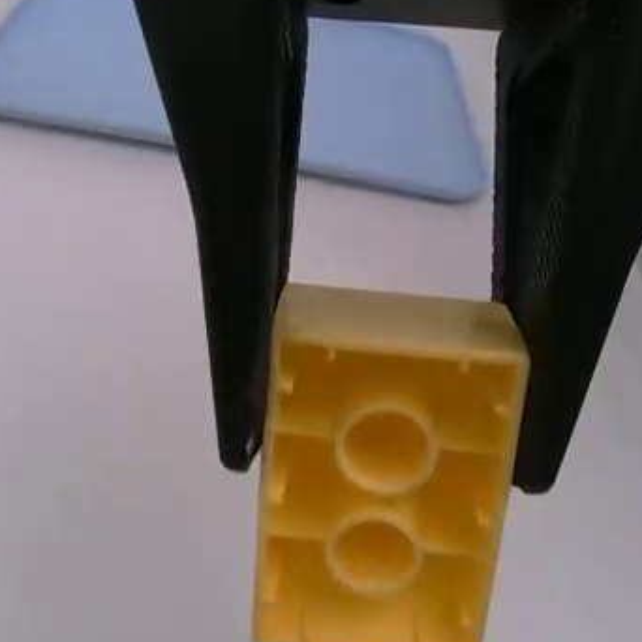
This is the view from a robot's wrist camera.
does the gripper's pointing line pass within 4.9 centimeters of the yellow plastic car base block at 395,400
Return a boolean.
True
